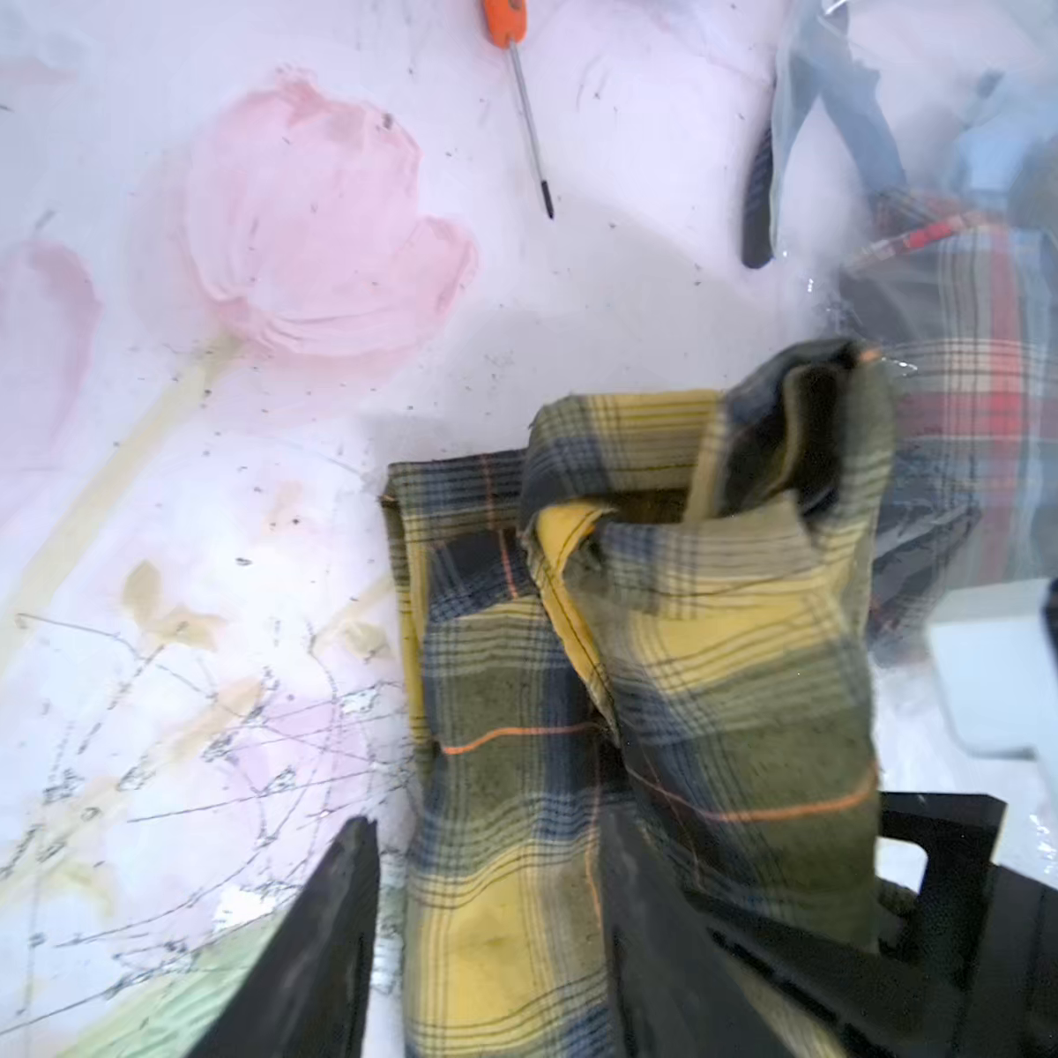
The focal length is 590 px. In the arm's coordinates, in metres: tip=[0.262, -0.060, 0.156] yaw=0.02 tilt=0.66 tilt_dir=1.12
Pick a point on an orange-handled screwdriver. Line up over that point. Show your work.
Orange-handled screwdriver: pixel (525, 101)
Going straight down, the gripper lands at: (367, 695)
Gap right in the picture ≈ 0.065 m
Gap up in the picture ≈ 0.242 m
Picture right, in the arm's axes = (cos(yaw), sin(yaw)) = (cos(0.02), sin(0.02)) = (1.000, 0.020)
Picture up, in the arm's axes = (-sin(yaw), cos(yaw)) = (-0.020, 1.000)
Move = gap right * picture right + gap up * picture up = 0.065 * (1.000, 0.020) + 0.242 * (-0.020, 1.000) = (0.060, 0.243) m
Goal = tip + move = (0.262, -0.060) + (0.060, 0.243) = (0.322, 0.183) m
Length of the move = sqrt(0.060^2 + 0.243^2) = 0.250 m
Lined up to begin with (within 0.02 m)? 0.250 >= 0.02, so no
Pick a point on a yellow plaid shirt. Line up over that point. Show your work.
Yellow plaid shirt: pixel (644, 696)
Going straight down, the gripper lands at: (367, 695)
Gap right in the picture ≈ 0.054 m
Gap up in the picture ≈ 0.013 m
Picture right, in the arm's axes = (cos(yaw), sin(yaw)) = (cos(0.02), sin(0.02)) = (1.000, 0.020)
Picture up, in the arm's axes = (-sin(yaw), cos(yaw)) = (-0.020, 1.000)
Move = gap right * picture right + gap up * picture up = 0.054 * (1.000, 0.020) + 0.013 * (-0.020, 1.000) = (0.054, 0.014) m
Goal = tip + move = (0.262, -0.060) + (0.054, 0.014) = (0.316, -0.046) m
Length of the move = sqrt(0.054^2 + 0.014^2) = 0.056 m
Lined up to begin with (within 0.02 m)? 0.056 >= 0.02, so no
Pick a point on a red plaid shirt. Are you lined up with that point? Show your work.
Red plaid shirt: pixel (1011, 366)
Going straight down, the gripper lands at: (367, 695)
Gap right in the picture ≈ 0.287 m
Gap up in the picture ≈ 0.133 m
Picture right, in the arm's axes = (cos(yaw), sin(yaw)) = (cos(0.02), sin(0.02)) = (1.000, 0.020)
Picture up, in the arm's axes = (-sin(yaw), cos(yaw)) = (-0.020, 1.000)
Move = gap right * picture right + gap up * picture up = 0.287 * (1.000, 0.020) + 0.133 * (-0.020, 1.000) = (0.284, 0.139) m
Goal = tip + move = (0.262, -0.060) + (0.284, 0.139) = (0.546, 0.079) m
Length of the move = sqrt(0.284^2 + 0.139^2) = 0.316 m
Lined up (within 0.02 m)? 0.316 >= 0.02, so no
